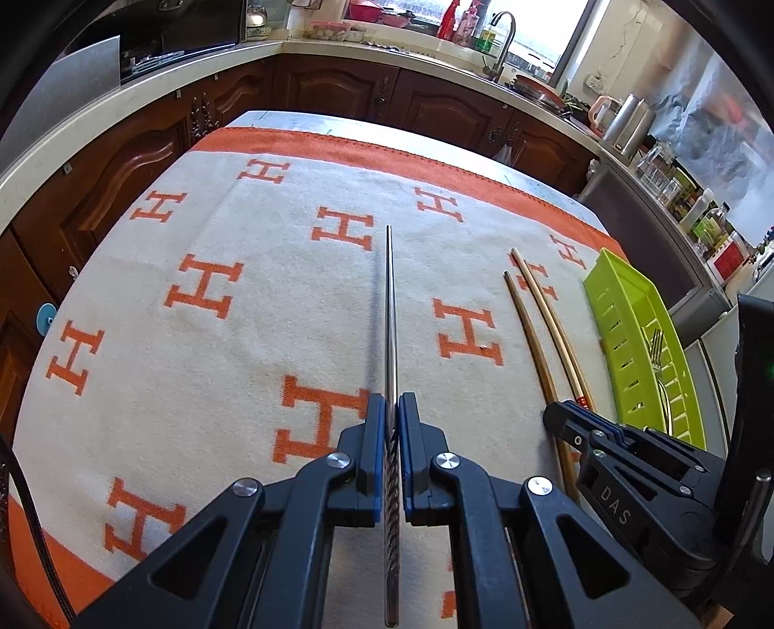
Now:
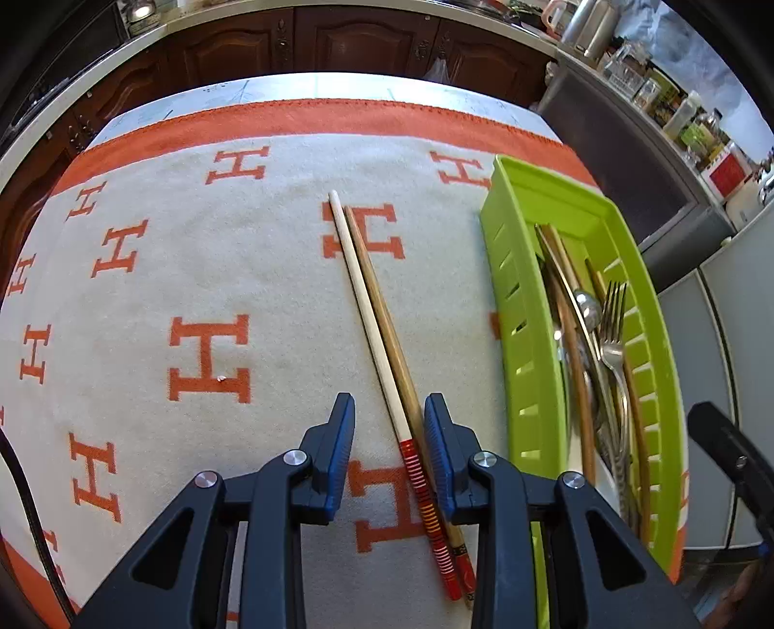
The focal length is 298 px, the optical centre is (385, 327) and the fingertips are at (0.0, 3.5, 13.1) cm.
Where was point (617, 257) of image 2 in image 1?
[655, 318]
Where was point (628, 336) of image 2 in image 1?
[666, 379]
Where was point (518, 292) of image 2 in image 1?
[625, 345]
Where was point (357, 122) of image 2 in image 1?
[504, 200]
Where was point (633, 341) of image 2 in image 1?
[670, 383]
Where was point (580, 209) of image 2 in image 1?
[634, 286]
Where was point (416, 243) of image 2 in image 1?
[561, 293]
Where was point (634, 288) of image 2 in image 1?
[668, 344]
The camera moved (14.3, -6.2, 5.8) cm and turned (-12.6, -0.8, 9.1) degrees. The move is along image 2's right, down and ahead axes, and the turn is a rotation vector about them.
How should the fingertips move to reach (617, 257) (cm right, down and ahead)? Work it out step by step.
Match in image 1: (655, 318)
Lens distortion: too large to triangulate
Depth by eye ≈ 16.9 cm
Right of the camera ≈ 17.6 cm
Down from the camera ≈ -5.3 cm
From the fingertips = (right, down, depth) − fingertips = (17.6, -5.3, 16.9) − (0.0, 3.5, 13.1) = (17.6, -8.8, 3.8) cm
Would closing now pinch that exact spot? no
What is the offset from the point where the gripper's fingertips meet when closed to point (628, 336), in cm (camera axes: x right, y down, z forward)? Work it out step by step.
Match in image 1: (666, 379)
Lens distortion: too large to triangulate
Depth by eye ≈ 15.7 cm
Right of the camera ≈ 17.1 cm
Down from the camera ≈ 0.6 cm
From the fingertips = (right, down, depth) − fingertips = (17.1, 0.6, 15.7) − (0.0, 3.5, 13.1) = (17.1, -2.9, 2.6) cm
Would closing now pinch that exact spot? no
